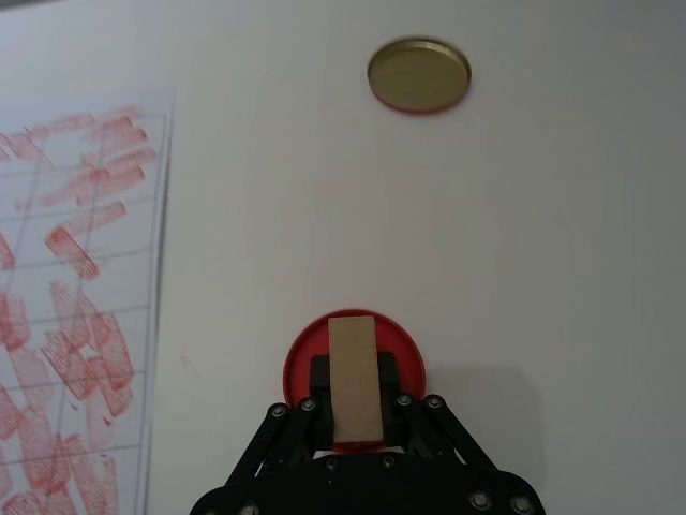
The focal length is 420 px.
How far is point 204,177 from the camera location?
24.9 centimetres

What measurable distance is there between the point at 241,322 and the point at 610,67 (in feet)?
0.918

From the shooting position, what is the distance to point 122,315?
21.4 cm

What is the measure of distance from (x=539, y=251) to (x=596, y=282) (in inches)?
1.20

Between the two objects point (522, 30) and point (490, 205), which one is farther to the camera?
point (522, 30)

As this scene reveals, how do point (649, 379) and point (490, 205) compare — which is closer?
point (649, 379)

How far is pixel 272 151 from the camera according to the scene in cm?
25.5

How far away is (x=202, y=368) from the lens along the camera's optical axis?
0.201m

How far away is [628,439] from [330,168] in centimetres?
19.6

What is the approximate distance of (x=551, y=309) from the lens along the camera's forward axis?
8.08 inches

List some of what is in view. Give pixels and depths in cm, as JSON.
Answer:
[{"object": "counter", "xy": [536, 235], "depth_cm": 22.3}]

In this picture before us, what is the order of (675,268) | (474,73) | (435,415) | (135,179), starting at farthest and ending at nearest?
1. (474,73)
2. (135,179)
3. (675,268)
4. (435,415)

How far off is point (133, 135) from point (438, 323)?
0.713ft

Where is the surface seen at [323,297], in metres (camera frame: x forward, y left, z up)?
(0.214, 0.009, -0.020)

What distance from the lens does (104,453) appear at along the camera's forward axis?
0.187 metres

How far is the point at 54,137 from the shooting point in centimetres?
26.7

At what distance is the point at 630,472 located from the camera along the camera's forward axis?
0.174 meters

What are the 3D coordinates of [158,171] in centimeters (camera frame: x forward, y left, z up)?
(25.2, 11.0, 5.2)
